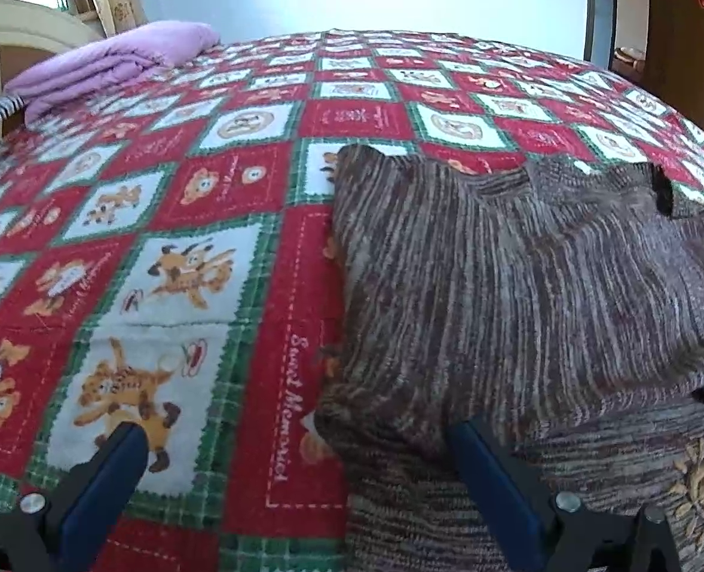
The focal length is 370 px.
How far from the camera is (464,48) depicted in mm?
682

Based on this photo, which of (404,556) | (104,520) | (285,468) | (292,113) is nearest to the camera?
(104,520)

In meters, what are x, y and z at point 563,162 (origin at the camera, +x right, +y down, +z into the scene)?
(0.171, -0.100, 0.245)

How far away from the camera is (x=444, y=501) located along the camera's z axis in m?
0.093

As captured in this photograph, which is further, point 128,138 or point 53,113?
point 53,113

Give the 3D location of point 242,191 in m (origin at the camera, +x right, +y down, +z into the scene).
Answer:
(-0.070, -0.063, 0.226)

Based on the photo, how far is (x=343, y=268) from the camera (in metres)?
0.159

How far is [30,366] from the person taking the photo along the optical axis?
0.126m

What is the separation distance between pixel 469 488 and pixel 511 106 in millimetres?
424

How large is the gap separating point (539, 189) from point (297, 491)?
23.1 centimetres

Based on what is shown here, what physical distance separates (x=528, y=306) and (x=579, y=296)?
0.110 ft

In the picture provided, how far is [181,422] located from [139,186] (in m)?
0.216

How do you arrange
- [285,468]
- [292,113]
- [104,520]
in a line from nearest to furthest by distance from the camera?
[104,520] < [285,468] < [292,113]

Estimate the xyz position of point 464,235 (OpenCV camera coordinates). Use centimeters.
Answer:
(5.5, -2.5, 17.2)

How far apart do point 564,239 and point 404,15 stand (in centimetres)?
186.8

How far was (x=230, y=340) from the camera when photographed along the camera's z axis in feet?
0.457

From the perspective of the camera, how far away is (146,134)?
1.092 feet

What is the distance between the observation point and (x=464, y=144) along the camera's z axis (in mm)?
279

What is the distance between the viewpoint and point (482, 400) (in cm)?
11.6

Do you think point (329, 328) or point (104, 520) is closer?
point (104, 520)

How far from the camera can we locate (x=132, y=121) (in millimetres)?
384

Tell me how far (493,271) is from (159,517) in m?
0.163
